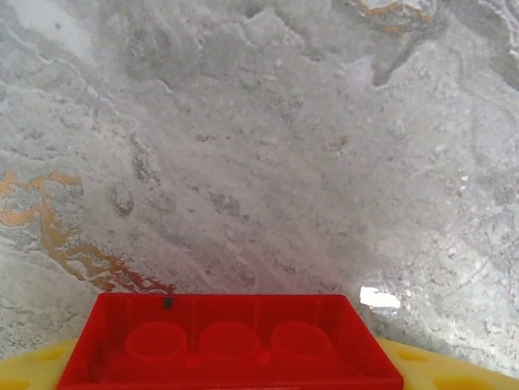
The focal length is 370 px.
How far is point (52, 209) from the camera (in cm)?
8.4
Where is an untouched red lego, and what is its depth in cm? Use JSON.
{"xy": [185, 370], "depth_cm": 7.1}
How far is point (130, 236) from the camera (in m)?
0.088
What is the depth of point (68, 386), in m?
0.064
